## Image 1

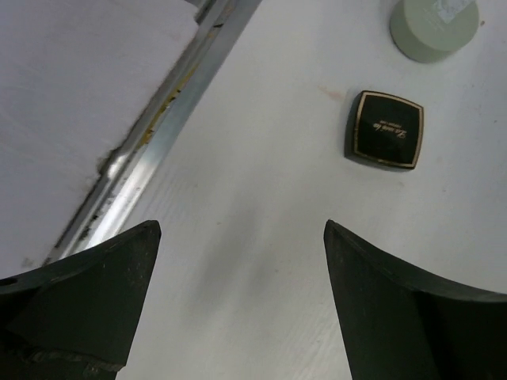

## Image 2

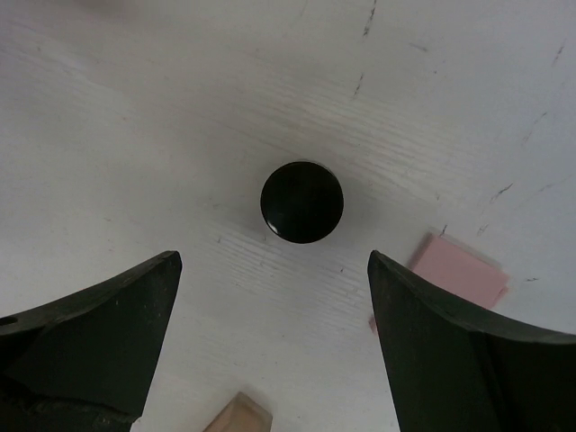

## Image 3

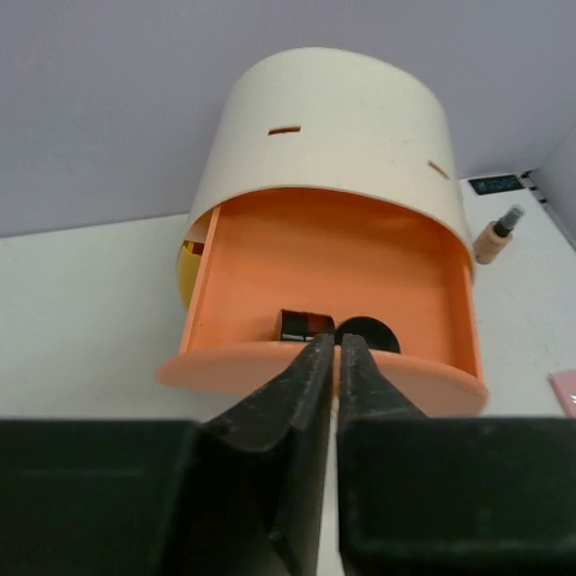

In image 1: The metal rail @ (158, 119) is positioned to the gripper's left.
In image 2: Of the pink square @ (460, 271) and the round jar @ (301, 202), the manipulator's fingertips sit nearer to the round jar.
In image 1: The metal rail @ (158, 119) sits 27.6 cm from the camera.
